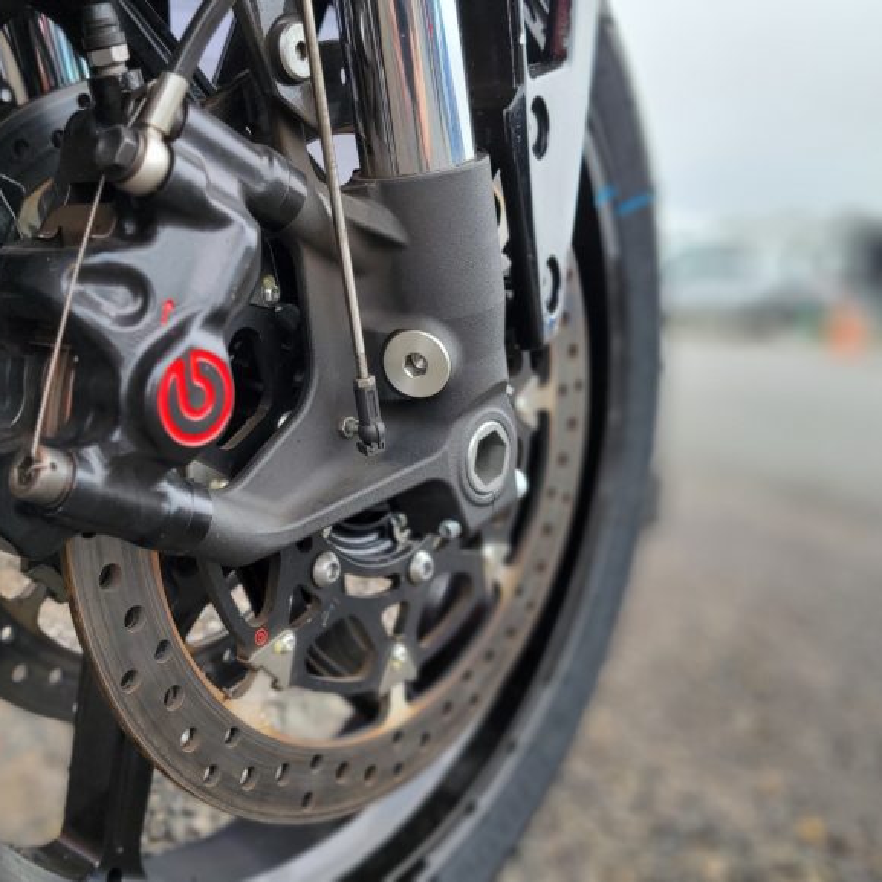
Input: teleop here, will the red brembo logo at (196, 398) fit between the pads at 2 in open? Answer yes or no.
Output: Yes.
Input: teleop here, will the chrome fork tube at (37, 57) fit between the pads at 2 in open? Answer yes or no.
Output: Yes.
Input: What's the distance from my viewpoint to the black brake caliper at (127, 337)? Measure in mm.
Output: 636 mm.
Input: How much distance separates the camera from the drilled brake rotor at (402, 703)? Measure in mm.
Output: 833 mm.
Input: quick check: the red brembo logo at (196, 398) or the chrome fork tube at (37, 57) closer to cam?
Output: The red brembo logo.
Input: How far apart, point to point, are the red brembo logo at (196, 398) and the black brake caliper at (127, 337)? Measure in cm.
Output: 3.6 cm.
